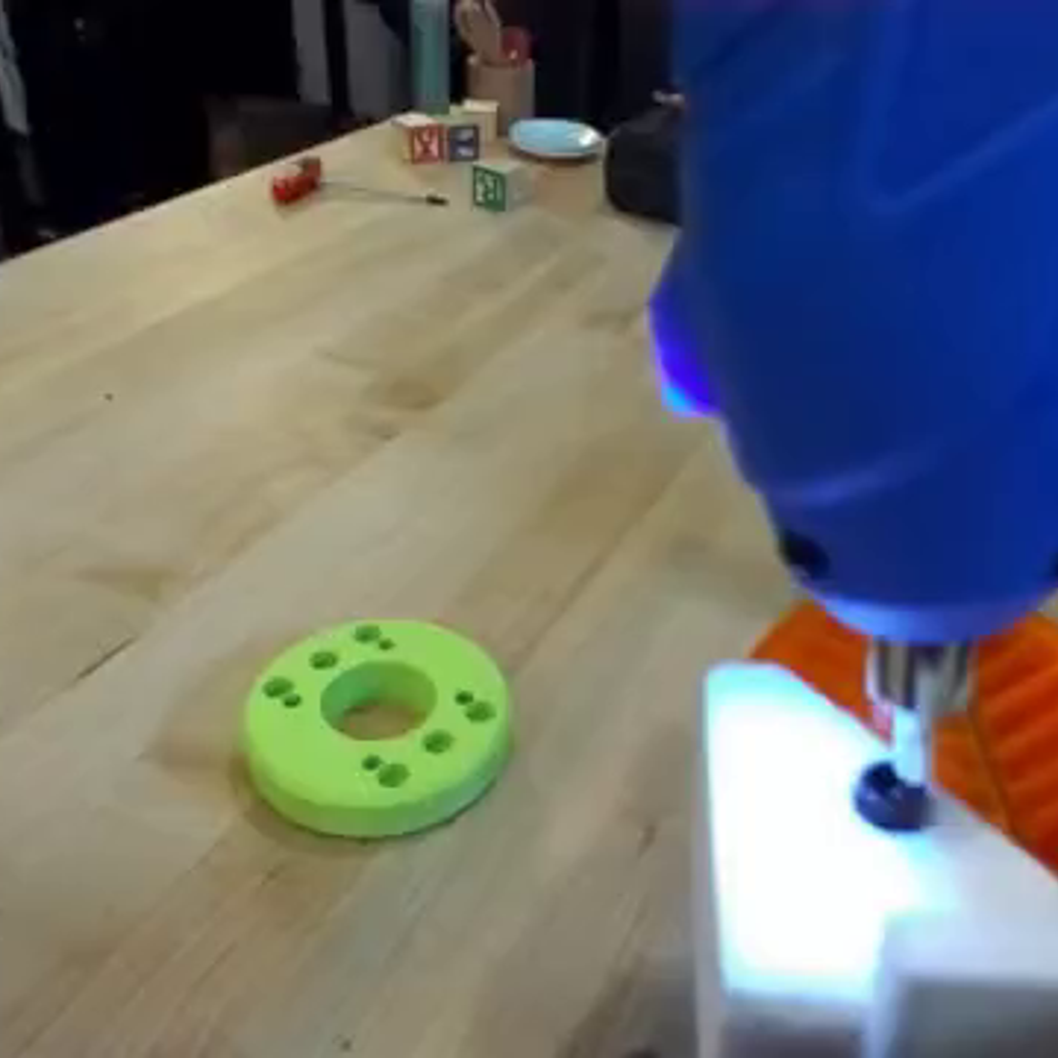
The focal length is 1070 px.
Give your best guess for how wide the bright-green disc at <351, 783> is.
A: 22.2 cm
B: 13.8 cm
C: 8.6 cm
Answer:
C
